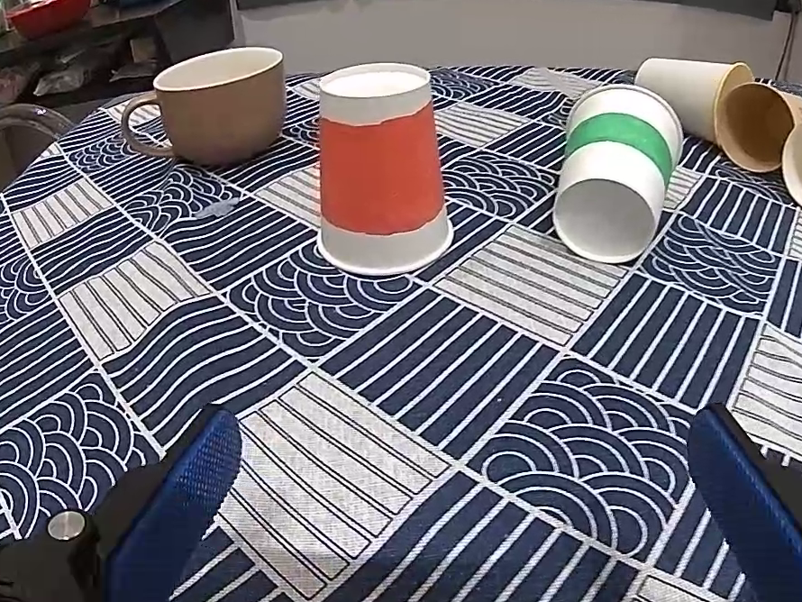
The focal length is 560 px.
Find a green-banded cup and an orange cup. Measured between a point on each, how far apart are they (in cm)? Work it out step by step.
Green-banded cup: at (615, 176), depth ≈ 25.8 cm
Orange cup: at (381, 168), depth ≈ 25.3 cm
Difference in the image plane ≈ 11.0 cm
Depth difference = 25.8 - 25.3 = 0.5 cm
Distance = √(difference in the image plane² + depth difference²) = √(11.0² + 0.5²) = 11.0 cm
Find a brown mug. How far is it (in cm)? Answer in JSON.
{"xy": [223, 104], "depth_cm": 34.0}
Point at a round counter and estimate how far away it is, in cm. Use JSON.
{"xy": [374, 387], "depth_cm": 21.6}
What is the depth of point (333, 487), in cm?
17.7
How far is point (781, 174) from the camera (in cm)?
39.1
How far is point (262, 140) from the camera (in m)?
0.38
